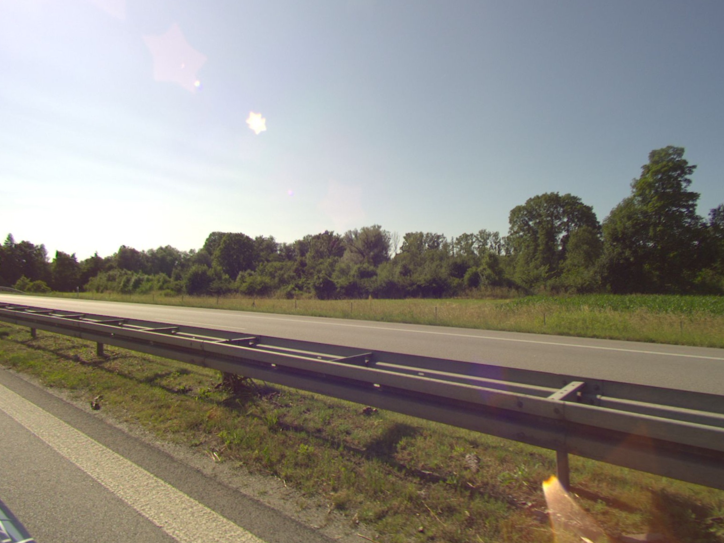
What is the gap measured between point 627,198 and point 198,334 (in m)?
53.7

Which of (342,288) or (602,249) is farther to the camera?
(342,288)

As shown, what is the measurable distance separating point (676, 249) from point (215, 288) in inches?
2526

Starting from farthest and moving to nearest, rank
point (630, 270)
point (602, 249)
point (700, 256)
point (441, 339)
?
point (602, 249)
point (630, 270)
point (700, 256)
point (441, 339)

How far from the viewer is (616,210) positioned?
54.3 m

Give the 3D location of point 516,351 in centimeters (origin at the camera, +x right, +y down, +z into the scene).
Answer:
(345, 173, 1048)

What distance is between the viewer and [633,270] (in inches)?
2009

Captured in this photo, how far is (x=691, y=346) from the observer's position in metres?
12.1

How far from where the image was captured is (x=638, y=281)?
51541 millimetres

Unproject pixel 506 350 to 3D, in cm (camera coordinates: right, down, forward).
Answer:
(324, 172, 1053)

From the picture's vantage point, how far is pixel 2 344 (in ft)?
32.3

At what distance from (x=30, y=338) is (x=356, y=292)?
172 feet

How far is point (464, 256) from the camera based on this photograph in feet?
202

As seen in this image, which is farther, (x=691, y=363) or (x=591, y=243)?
(x=591, y=243)

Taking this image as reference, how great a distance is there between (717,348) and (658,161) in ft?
158

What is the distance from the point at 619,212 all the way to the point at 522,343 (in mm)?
48559

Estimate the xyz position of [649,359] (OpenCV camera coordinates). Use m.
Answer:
(5.80, 1.73, 9.52)

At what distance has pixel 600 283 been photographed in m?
52.6

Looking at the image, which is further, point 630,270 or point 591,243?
point 591,243

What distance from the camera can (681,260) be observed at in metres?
47.8

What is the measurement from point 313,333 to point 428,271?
154ft

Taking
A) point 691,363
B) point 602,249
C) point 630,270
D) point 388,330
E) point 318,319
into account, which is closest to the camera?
point 691,363

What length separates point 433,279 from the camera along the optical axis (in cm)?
5842
